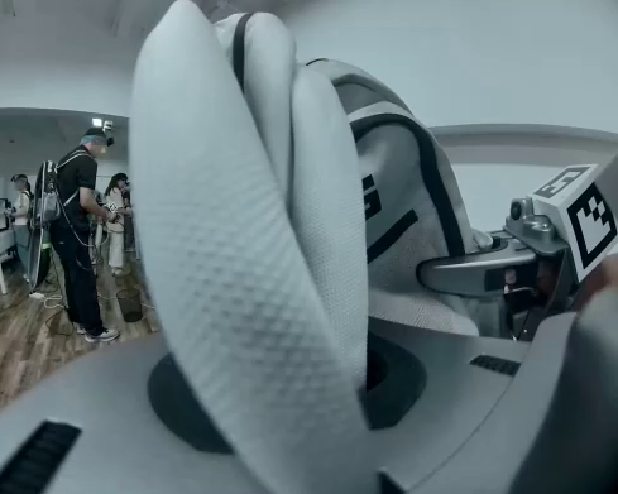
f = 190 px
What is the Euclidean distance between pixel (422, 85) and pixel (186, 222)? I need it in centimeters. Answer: 117.3 cm
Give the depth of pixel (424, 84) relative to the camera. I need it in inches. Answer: Close to 26.8 in.
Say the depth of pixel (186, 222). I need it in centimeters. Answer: The depth is 4.2 cm.
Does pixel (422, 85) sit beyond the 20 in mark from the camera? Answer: yes
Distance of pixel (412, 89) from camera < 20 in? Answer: no
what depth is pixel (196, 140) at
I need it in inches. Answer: 1.7 in or so.
